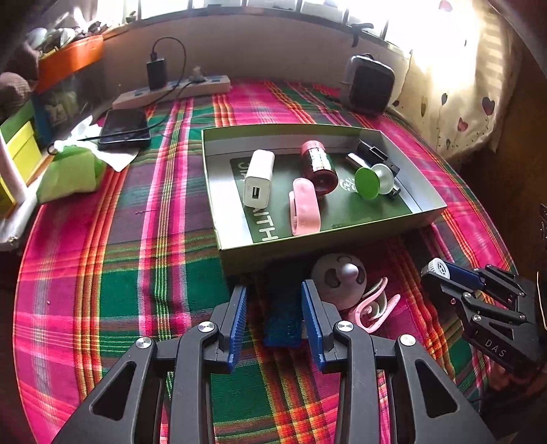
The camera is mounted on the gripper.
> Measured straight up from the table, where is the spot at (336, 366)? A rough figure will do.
60mm
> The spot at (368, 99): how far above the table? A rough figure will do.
39mm
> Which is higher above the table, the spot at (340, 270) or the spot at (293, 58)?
The spot at (293, 58)
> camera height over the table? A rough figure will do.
136mm
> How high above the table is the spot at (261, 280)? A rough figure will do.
0mm
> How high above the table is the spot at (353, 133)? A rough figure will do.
28mm
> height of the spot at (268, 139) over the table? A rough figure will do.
18mm
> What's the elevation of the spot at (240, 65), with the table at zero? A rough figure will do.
37mm
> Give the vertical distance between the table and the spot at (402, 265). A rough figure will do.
0mm
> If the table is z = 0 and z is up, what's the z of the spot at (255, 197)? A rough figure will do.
15mm
